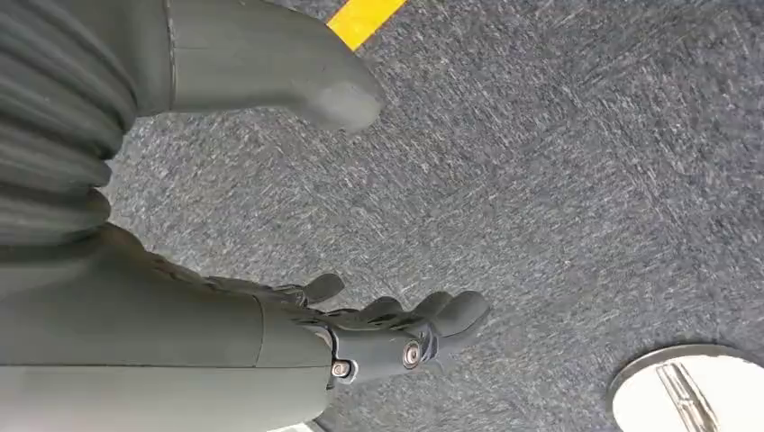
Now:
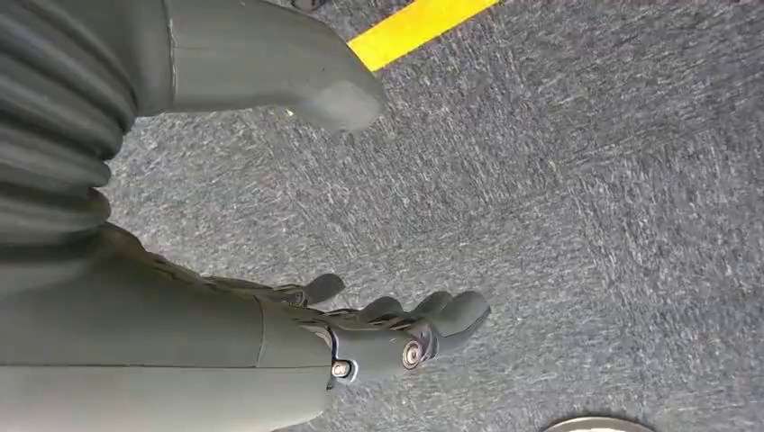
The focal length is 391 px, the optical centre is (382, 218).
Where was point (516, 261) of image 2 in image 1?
[551, 201]
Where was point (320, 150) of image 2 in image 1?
[328, 135]
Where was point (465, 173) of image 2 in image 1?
[478, 122]
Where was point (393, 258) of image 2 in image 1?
[424, 229]
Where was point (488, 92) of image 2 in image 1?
[485, 31]
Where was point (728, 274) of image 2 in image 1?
out of view
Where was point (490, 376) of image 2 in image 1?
[549, 329]
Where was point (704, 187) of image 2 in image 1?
[734, 73]
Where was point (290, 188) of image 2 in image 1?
[306, 182]
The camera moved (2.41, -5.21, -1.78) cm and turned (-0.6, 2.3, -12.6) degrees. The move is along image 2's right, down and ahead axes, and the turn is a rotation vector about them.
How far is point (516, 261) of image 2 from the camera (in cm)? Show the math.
Same point in image 1: (551, 201)
Lens distortion: small
With the camera's turn undone = (551, 201) rotated by (0.6, -2.3, 12.6) degrees = (533, 232)
Disparity in y = 232 - 261 = -29 px
Pixels from centre = 232 - 218 = 14 px
Depth = (focal length · move down - pixels from centre · move ahead) / disparity = (391 · (-5.21) - 14 · (-1.78)) / (-29) = (-2037.11 - (-24.92)) / (-29) = -2012.19 / (-29) = 69.4 cm
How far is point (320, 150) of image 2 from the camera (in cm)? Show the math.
Same point in image 1: (328, 135)
Lens distortion: small
With the camera's turn undone = (328, 135) rotated by (0.6, -2.3, 12.6) degrees = (332, 119)
Disparity in y = 119 - 150 = -31 px
Pixels from centre = 119 - 218 = -99 px
Depth = (focal length · move down - pixels from centre · move ahead) / disparity = (391 · (-5.21) - (-99) · (-1.78)) / (-31) = (-2037.11 - 176.22) / (-31) = -2213.33 / (-31) = 71.4 cm
